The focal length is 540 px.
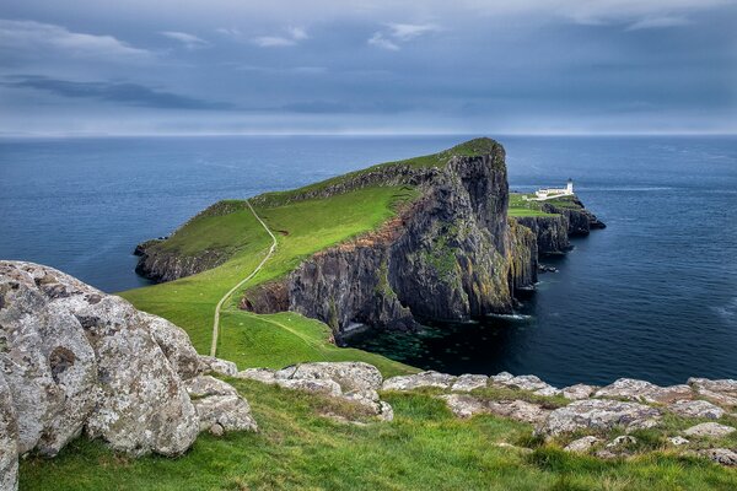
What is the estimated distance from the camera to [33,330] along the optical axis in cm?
1498

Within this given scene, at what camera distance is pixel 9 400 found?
42.6ft

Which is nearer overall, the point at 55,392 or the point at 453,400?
the point at 55,392

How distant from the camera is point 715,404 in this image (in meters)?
29.0

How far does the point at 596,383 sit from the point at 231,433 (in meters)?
57.2

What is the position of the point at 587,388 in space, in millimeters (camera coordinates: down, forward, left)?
(8889, 33562, -13620)

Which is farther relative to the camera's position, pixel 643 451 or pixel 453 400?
pixel 453 400

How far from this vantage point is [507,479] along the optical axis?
1864 centimetres

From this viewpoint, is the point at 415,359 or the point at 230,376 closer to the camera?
the point at 230,376

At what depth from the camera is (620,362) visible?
233 ft

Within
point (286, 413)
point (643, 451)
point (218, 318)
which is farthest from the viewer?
point (218, 318)

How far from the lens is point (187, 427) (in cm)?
1755

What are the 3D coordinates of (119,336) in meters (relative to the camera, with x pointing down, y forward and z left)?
(2.88, 17.00, 7.83)

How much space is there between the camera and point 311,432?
2184cm

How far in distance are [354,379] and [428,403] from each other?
5.79 metres

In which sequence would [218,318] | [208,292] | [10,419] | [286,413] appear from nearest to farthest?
[10,419] < [286,413] < [218,318] < [208,292]

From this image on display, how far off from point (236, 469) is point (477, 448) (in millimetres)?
10022

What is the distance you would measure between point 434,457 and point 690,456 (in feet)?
29.8

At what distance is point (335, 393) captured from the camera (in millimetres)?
28609

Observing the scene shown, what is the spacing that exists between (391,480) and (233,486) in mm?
5274

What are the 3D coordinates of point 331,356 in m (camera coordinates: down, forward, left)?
(10.23, 49.72, 3.45)

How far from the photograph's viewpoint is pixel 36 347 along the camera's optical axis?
48.7ft

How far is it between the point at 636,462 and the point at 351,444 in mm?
10252
